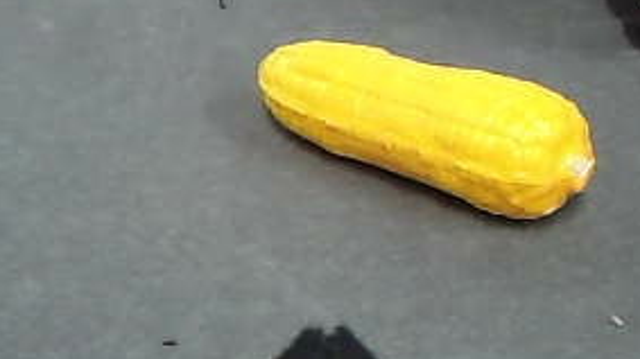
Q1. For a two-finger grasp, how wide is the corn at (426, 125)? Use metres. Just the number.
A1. 0.041

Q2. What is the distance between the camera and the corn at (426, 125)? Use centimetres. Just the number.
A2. 34.3

